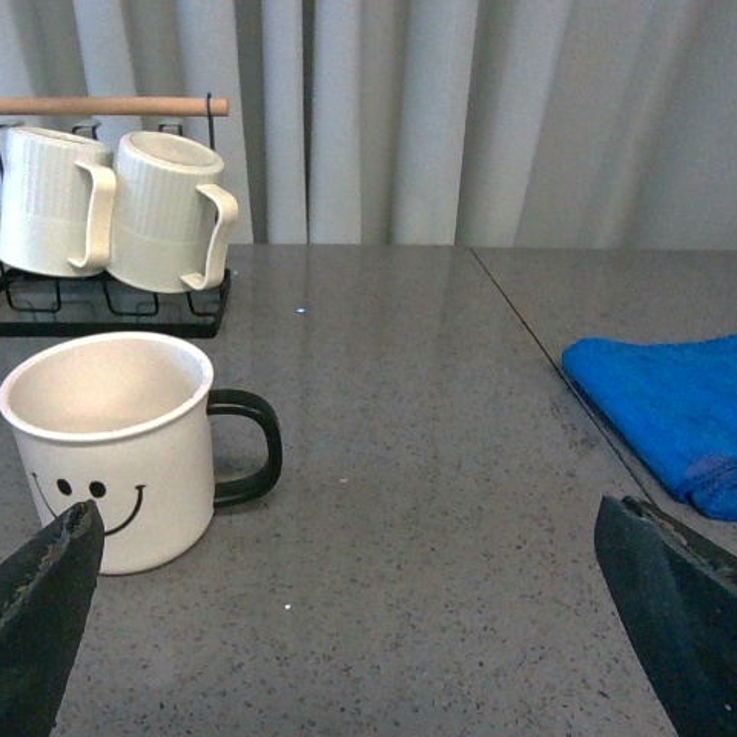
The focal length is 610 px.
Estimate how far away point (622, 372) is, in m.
0.407
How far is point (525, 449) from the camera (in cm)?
37.6
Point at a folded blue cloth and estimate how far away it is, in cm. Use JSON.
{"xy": [688, 407], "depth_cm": 37.9}
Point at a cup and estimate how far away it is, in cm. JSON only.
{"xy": [115, 449], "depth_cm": 24.6}
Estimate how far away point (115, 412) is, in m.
0.330
